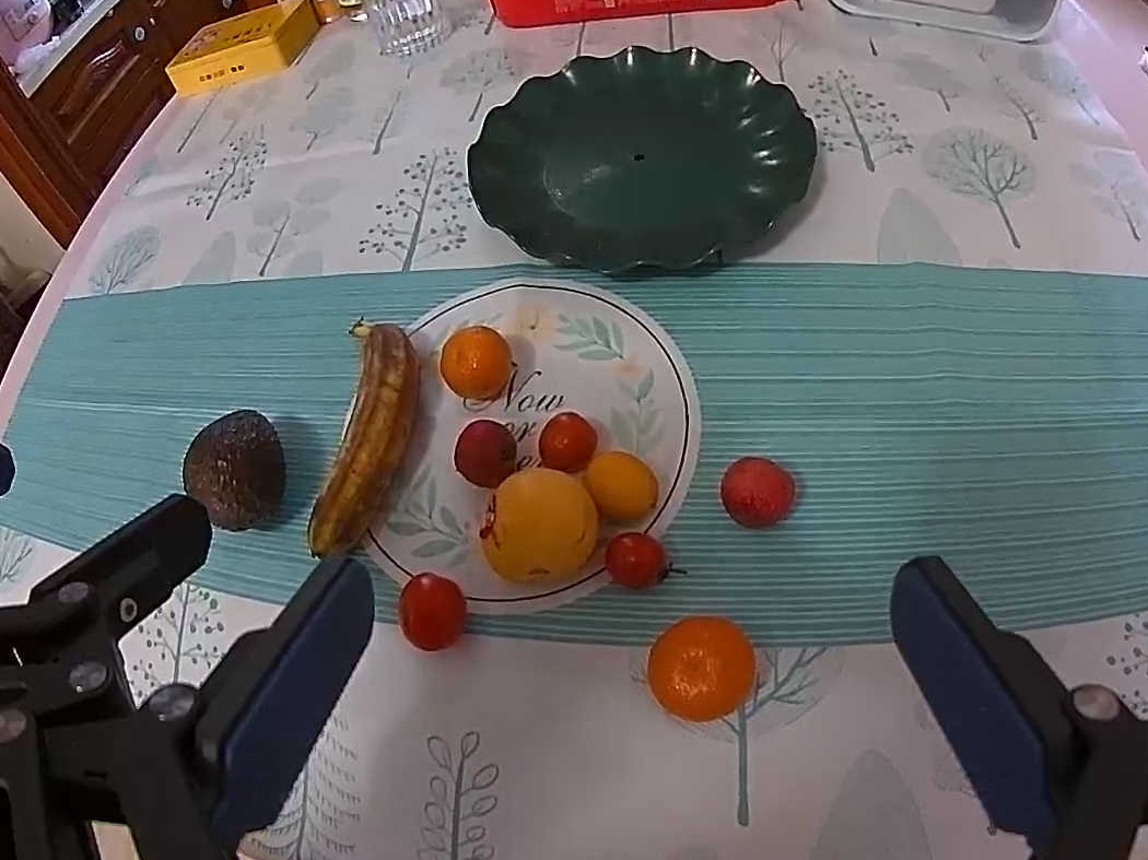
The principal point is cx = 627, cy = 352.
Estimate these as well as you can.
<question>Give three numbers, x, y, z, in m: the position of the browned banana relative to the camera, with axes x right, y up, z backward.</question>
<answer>(-0.130, -0.021, -0.334)</answer>
